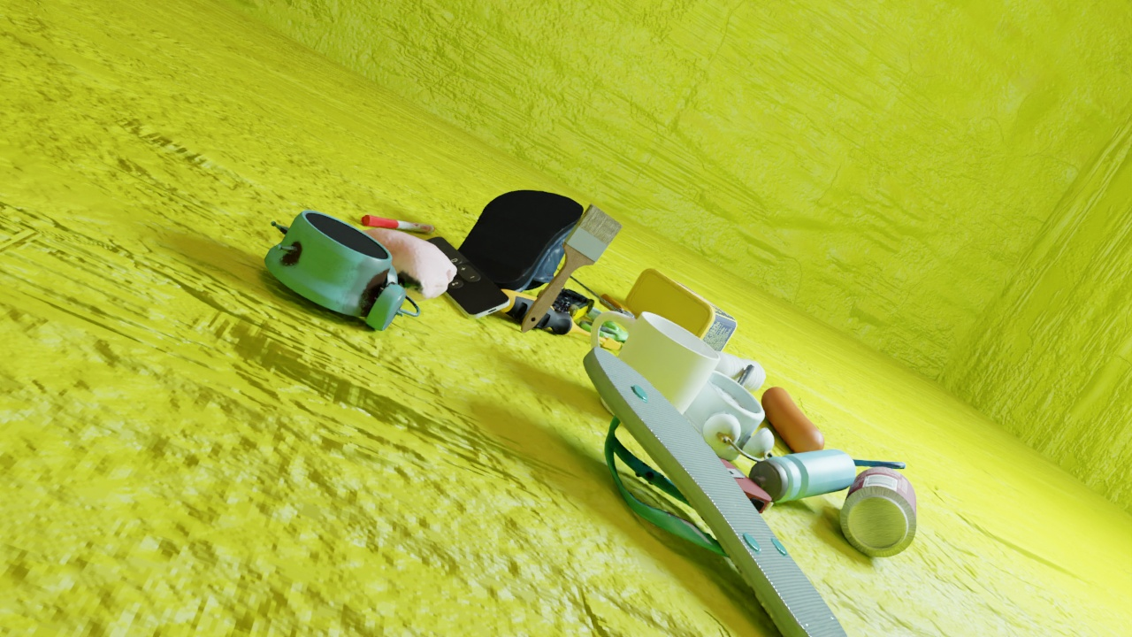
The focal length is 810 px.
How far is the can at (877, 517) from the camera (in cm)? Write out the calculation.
Edge pixels: (877, 467), (877, 557)
True size parallel to the image plane ≈ 8.4 cm
Size in pixels = 557 − 467 = 90 px
Distance = focal length × true size / size in pixels = 810 × 8.4 / 90 = 75.6 cm
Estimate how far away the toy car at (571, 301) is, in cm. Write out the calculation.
Edge pixels: (557, 295), (590, 311)
True size parallel to the image plane ≈ 4.2 cm
Size in pixels = √((590 − 557)² + (311 − 295)²) = 37 px
Distance = focal length × true size / size in pixels = 810 × 4.2 / 37 = 91.9 cm
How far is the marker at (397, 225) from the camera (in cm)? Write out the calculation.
Edge pixels: (361, 219), (434, 230)
True size parallel to the image plane ≈ 8.5 cm
Size in pixels = √((434 − 361)² + (230 − 219)²) = 74 px
Distance = focal length × true size / size in pixels = 810 × 8.5 / 74 = 93.0 cm
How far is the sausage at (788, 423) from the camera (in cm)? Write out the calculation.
Edge pixels: (765, 390), (815, 450)
True size parallel to the image plane ≈ 9.5 cm
Size in pixels = √((815 − 765)² + (450 − 390)²) = 78 px
Distance = focal length × true size / size in pixels = 810 × 9.5 / 78 = 98.7 cm
